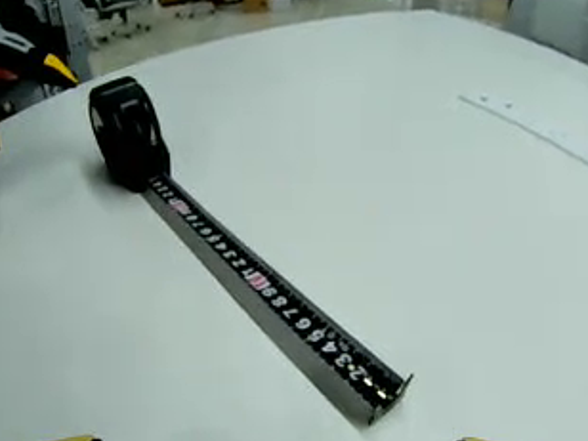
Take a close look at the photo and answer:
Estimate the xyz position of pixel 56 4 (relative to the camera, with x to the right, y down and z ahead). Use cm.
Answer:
(-67.6, -63.7, 90.1)

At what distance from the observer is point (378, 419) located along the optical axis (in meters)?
0.17

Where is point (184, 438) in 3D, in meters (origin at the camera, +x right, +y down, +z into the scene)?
(-0.050, 0.099, 0.161)

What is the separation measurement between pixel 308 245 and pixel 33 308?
184 mm

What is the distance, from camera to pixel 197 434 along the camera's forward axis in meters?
0.16

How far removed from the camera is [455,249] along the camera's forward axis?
249 mm

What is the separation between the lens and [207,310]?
219 millimetres

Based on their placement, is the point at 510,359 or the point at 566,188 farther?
the point at 566,188

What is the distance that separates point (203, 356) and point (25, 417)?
0.11 meters

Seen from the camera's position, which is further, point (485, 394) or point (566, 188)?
point (566, 188)

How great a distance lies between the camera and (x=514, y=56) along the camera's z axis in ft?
1.87

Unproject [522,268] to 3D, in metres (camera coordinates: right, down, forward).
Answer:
(0.149, 0.029, 0.233)

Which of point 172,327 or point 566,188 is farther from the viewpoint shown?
point 566,188

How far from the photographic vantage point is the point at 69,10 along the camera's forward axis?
87.7 centimetres

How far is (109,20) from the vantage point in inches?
164.43

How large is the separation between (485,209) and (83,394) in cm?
28.9

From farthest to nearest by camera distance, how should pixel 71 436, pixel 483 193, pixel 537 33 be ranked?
pixel 537 33
pixel 483 193
pixel 71 436

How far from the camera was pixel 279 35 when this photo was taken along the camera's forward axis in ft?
2.18

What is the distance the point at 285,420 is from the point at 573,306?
0.19 metres

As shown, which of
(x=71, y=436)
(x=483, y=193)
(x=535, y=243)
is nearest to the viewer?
(x=71, y=436)

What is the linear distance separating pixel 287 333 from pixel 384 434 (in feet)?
0.23

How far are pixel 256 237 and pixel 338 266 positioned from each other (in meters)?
0.06

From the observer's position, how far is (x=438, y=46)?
0.58 m
